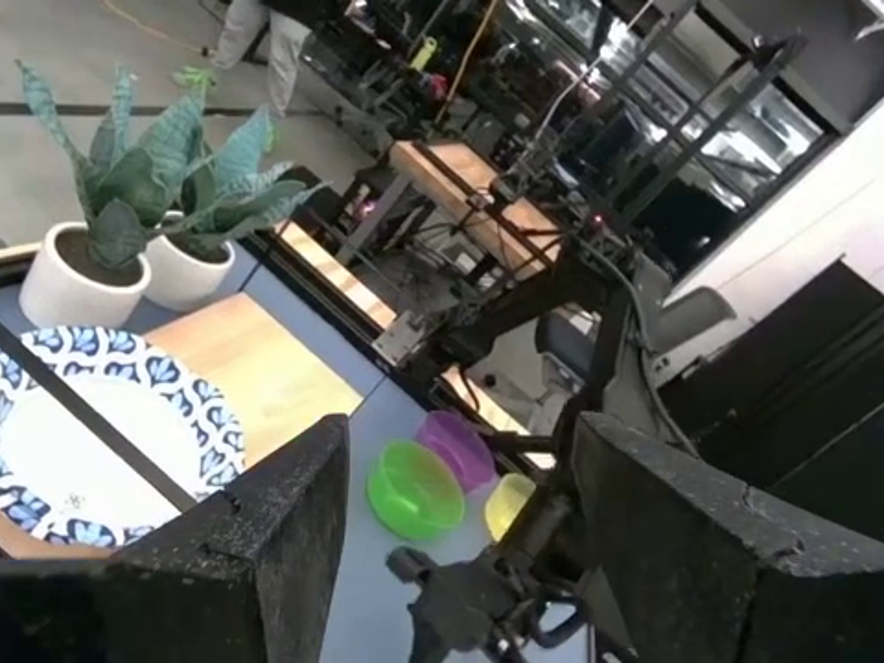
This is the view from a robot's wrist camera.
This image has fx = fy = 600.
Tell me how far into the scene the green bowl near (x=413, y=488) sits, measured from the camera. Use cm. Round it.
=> Roughly 69 cm from the viewpoint.
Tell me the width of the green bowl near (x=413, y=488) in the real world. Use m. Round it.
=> Around 0.11 m across.
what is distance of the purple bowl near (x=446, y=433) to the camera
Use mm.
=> Approximately 830 mm.
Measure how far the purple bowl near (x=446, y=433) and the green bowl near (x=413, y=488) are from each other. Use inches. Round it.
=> 6 in
